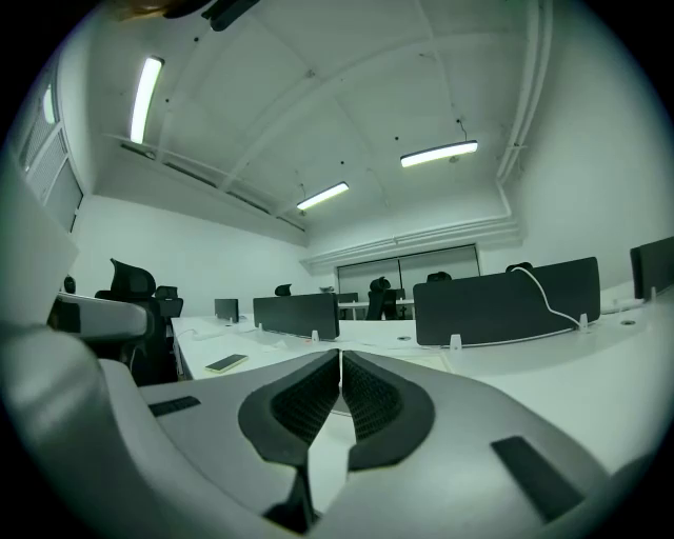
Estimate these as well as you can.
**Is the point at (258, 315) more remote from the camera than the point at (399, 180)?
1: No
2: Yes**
1: No

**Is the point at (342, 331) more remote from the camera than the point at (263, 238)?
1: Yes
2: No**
2: No

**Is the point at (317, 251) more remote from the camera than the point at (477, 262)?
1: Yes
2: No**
1: Yes

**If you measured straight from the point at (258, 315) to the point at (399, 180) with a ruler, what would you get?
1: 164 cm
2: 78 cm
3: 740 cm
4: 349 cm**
4: 349 cm

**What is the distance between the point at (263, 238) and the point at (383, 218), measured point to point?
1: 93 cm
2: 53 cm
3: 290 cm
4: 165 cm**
3: 290 cm

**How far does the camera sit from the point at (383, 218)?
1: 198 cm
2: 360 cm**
2: 360 cm

